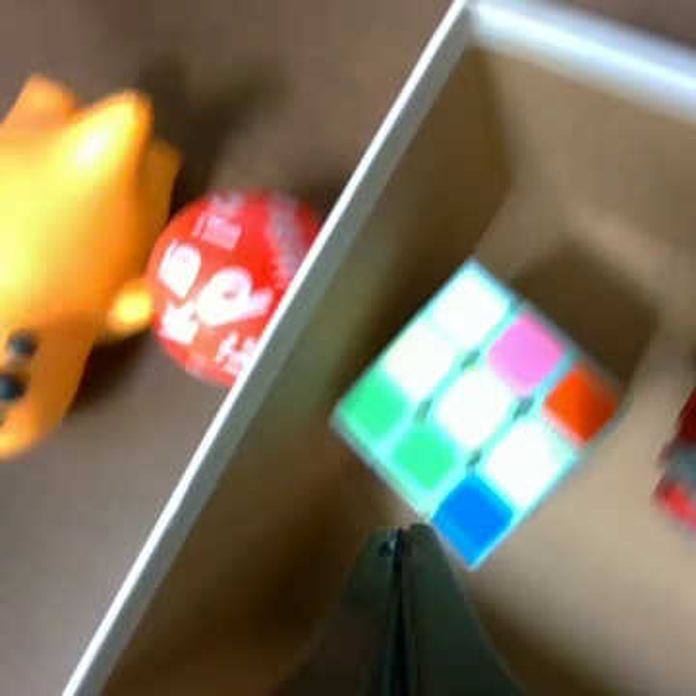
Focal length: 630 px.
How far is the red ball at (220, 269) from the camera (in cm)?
19.9
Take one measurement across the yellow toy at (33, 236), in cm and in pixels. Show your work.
Actual size ≈ 13.0 cm
Opposite edges: (27, 82), (42, 437)
Apparent size = √((42 - 27)² + (437 - 82)²) = 355 px
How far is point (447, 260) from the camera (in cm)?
20.5
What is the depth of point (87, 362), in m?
0.266
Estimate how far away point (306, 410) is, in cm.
16.7
